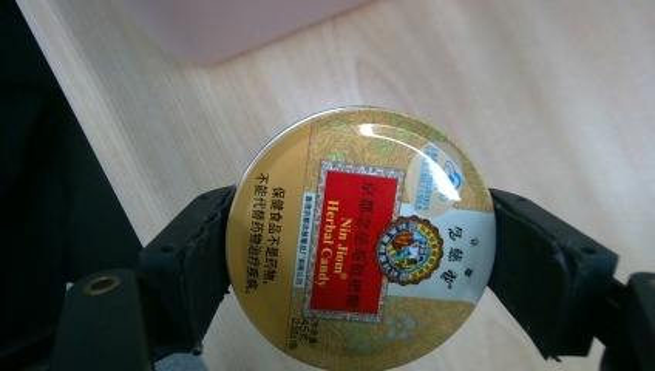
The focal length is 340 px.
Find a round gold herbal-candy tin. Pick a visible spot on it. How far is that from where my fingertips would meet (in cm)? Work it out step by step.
Where the fingertips would meet: at (353, 211), depth: about 11.2 cm
Round gold herbal-candy tin: at (362, 221), depth: about 7.8 cm
Forward = object depth - fingertip depth = 7.8 - 11.2 = -3.4 cm
Right of the fingertips: about -0.1 cm
Down from the fingertips: about 0.0 cm
Distance = sqrt(forward^2 + right^2 + down^2) = sqrt((-3.4)^2 + (-0.1)^2 + 0.0^2) = 3.4 cm
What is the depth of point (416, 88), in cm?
17.1
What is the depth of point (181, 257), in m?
0.065
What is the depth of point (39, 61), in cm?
19.8
